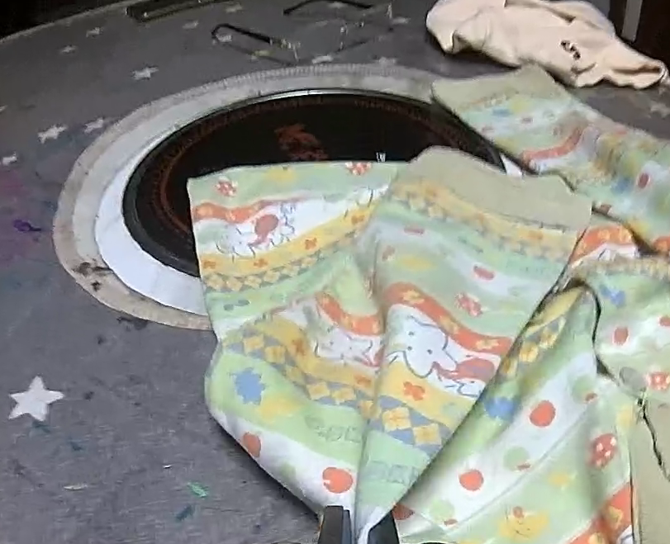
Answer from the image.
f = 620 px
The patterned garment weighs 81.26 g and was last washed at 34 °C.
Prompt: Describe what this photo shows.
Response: A gripper holds part of a pastel garment with colourful printed bands over a dark grey surface. Behind it are a round black disc with a pale surround, a pair of glasses and a crumpled cream cloth.

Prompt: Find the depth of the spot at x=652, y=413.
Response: 20.0 cm.

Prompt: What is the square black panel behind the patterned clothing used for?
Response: The black panel is round rather than square, and its use isn't certain from the photo.

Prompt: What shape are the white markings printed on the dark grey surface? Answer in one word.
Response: Stars

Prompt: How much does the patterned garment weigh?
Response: 81.26 g

